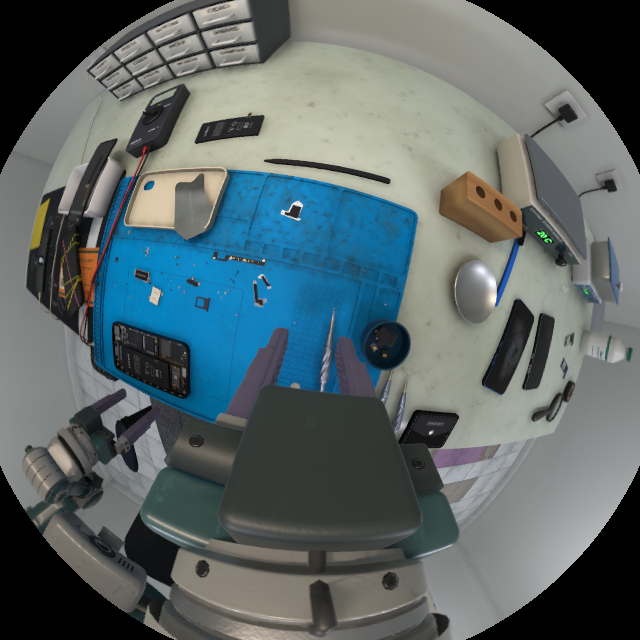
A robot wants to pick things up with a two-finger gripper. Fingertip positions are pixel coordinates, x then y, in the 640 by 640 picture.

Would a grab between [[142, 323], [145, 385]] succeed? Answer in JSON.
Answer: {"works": true}

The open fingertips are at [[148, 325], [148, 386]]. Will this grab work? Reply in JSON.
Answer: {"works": true}

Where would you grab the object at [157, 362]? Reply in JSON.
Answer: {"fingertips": [[146, 325], [148, 387]]}

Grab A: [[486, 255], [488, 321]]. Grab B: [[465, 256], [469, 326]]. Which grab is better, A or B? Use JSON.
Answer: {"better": "B", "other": "slips"}

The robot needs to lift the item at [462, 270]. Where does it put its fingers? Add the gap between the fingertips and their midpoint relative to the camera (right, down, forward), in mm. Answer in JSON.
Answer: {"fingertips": [[472, 256], [472, 326]], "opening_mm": 90, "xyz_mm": [196, -36, 220]}

